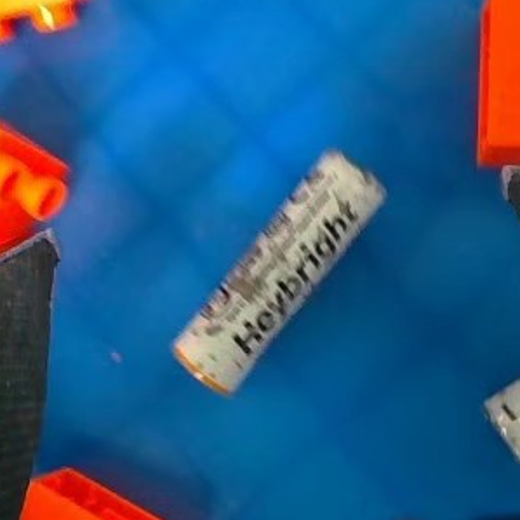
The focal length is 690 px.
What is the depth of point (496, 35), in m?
0.124
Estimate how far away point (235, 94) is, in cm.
14.7
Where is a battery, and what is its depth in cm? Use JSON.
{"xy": [221, 343], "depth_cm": 12.4}
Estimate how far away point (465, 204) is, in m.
0.134
